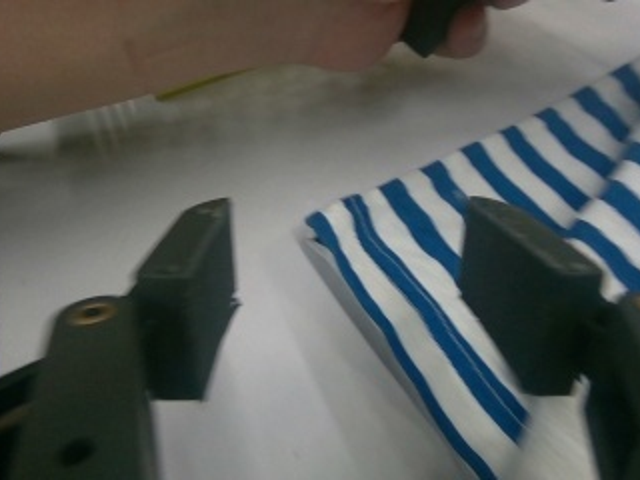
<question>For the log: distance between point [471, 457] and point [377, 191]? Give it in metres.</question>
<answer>0.091 m</answer>
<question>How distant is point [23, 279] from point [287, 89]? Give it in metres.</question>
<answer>0.134 m</answer>
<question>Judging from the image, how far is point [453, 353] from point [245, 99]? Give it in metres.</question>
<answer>0.145 m</answer>
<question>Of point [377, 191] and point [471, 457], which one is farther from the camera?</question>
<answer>Point [377, 191]</answer>
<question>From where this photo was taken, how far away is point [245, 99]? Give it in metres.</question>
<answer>0.202 m</answer>
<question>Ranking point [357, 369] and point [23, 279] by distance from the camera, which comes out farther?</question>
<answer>Point [23, 279]</answer>
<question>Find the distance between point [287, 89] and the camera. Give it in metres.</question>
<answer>0.205 m</answer>
